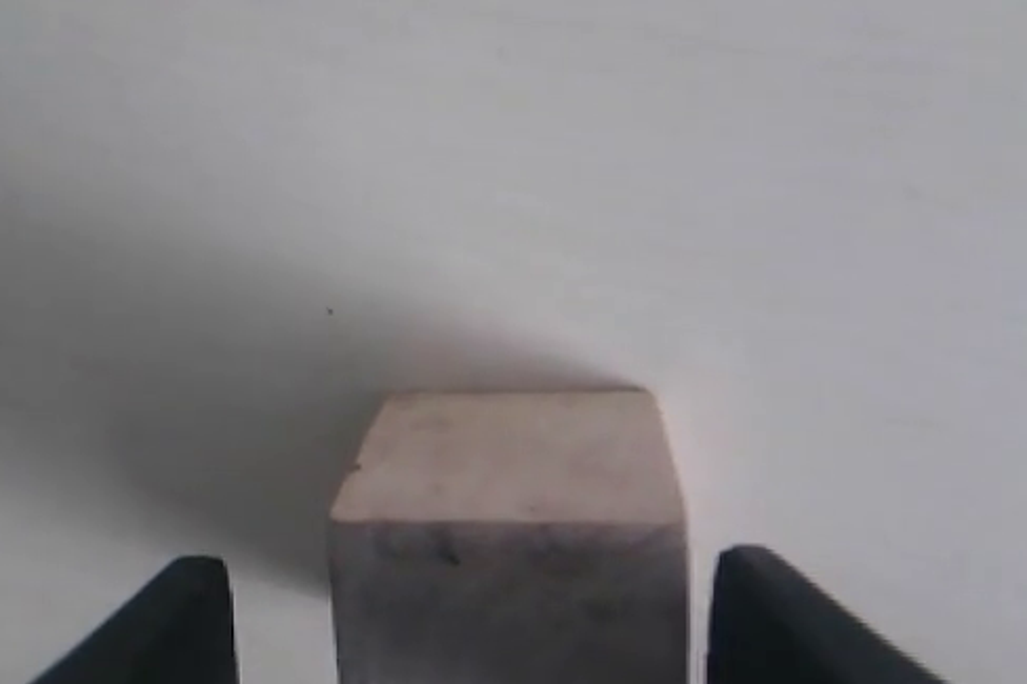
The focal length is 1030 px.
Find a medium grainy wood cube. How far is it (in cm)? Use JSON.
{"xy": [512, 539], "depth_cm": 11.0}
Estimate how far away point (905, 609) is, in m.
0.154
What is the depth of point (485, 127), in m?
0.139
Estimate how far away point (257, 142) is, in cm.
14.2
